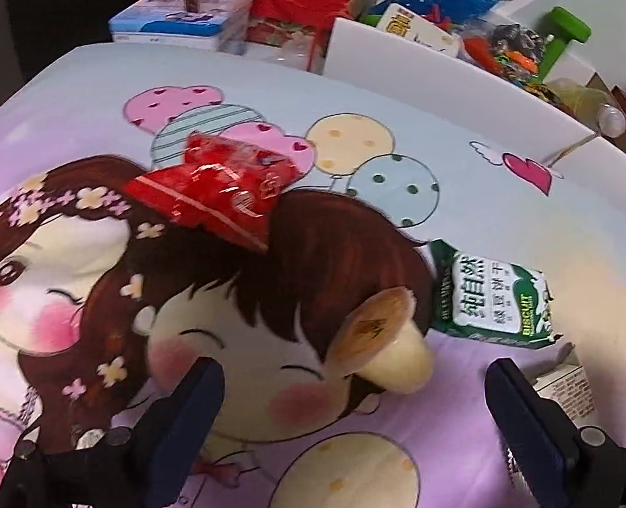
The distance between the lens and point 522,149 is 312mm.
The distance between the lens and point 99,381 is 134mm.
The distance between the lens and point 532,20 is 432mm.
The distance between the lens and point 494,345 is 178mm.
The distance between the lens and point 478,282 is 170mm.
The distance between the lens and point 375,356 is 134mm.
